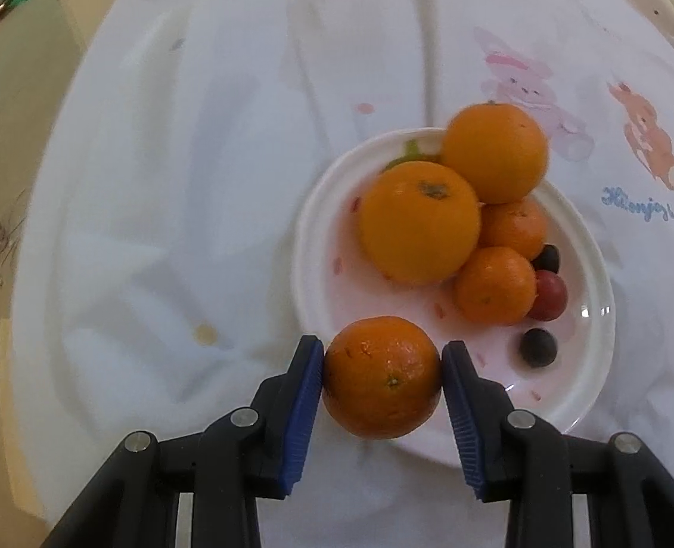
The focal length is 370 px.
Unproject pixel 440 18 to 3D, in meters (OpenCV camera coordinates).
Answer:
(0.088, -0.234, 0.268)

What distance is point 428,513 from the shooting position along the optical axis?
0.502 ft

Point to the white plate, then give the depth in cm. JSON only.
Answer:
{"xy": [596, 291], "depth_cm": 19.3}

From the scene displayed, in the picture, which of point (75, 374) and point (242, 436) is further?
point (75, 374)

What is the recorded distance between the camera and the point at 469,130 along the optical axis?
173 mm

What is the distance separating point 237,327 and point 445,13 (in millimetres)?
324

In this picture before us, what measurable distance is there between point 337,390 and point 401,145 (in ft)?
0.495

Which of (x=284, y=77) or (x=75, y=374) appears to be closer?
(x=75, y=374)

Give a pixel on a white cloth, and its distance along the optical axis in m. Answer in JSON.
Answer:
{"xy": [201, 142], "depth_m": 0.180}

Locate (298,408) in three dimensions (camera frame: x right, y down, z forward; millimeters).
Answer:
(-10, 32, 84)

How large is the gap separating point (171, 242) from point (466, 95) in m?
0.229

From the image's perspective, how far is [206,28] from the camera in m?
0.196

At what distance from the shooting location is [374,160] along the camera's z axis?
0.647ft

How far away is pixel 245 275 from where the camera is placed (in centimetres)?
17.5

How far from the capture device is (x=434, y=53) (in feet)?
0.828

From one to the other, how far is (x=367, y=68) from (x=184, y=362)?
0.224 metres

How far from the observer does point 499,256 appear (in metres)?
0.173

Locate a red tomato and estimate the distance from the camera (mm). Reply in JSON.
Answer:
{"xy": [548, 296], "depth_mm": 182}

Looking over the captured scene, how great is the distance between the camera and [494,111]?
171mm

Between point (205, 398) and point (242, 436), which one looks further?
point (205, 398)
